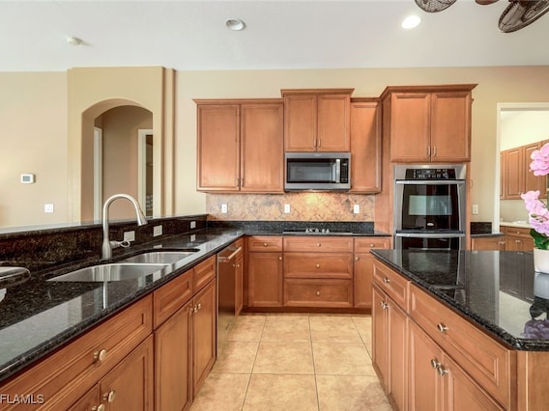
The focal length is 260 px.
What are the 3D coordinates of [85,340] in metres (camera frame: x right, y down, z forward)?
(-0.54, 0.38, 0.76)

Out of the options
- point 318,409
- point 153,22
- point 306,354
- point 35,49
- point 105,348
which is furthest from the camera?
point 35,49

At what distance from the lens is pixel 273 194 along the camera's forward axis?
3472mm

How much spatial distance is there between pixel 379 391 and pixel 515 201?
4.88m

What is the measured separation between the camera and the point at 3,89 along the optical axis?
379 centimetres

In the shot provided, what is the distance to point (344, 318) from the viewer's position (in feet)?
9.25

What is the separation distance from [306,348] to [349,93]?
2.75m

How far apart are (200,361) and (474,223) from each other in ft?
11.5

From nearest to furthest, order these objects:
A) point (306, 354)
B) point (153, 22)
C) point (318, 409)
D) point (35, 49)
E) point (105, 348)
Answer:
point (105, 348)
point (318, 409)
point (306, 354)
point (153, 22)
point (35, 49)

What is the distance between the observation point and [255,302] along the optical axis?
294 centimetres

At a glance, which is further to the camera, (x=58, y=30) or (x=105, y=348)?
(x=58, y=30)

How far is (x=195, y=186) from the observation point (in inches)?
142

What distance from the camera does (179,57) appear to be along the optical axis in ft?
10.7

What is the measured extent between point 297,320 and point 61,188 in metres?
3.66

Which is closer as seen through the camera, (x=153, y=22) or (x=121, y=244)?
(x=121, y=244)

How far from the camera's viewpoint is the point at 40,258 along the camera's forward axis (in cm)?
129

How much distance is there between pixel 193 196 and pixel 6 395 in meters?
3.16

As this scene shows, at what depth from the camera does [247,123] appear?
3.21 metres

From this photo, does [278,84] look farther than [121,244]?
Yes

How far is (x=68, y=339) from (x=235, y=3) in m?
2.75

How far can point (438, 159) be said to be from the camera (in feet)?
8.95

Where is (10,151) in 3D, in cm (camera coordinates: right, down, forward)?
(-365, -74, 377)

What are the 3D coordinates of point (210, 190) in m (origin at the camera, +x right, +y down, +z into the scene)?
(-0.79, -0.19, 3.27)
